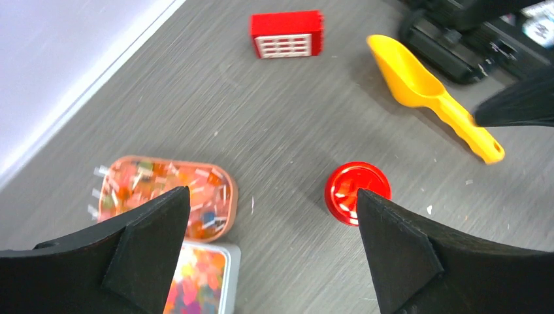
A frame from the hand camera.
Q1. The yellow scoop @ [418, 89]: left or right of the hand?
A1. right

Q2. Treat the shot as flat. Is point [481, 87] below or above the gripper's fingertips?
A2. Above

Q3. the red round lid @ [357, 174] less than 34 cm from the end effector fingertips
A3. Yes

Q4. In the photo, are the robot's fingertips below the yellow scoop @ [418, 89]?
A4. Yes

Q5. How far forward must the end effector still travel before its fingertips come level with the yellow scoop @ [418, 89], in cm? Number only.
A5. 23.0

